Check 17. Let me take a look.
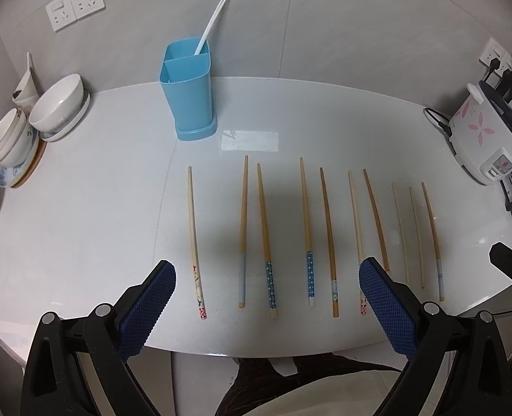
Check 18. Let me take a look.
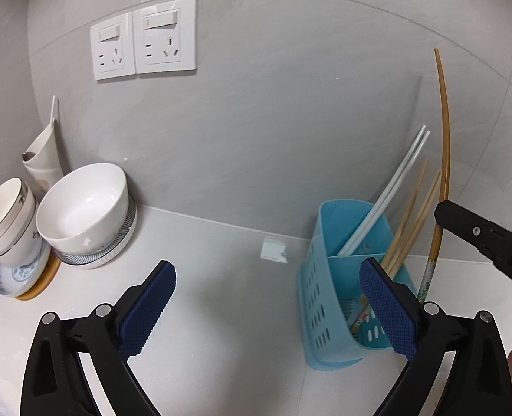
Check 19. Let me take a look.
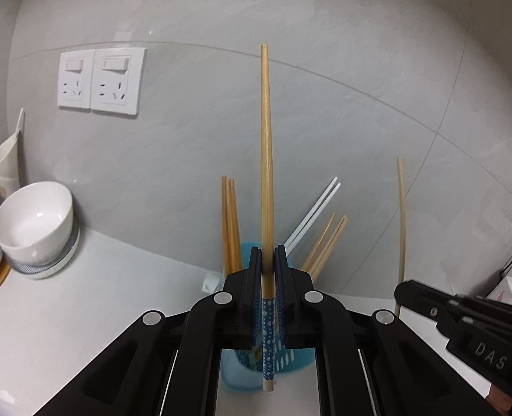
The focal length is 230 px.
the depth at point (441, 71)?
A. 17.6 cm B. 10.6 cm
A.
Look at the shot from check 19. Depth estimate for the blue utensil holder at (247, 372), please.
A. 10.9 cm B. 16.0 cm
B.
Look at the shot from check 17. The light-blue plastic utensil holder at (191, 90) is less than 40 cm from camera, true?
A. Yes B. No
A.
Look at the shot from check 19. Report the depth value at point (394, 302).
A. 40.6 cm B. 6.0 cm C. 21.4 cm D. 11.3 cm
A.
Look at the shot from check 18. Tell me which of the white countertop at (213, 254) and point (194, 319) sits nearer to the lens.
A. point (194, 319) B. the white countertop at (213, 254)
A.
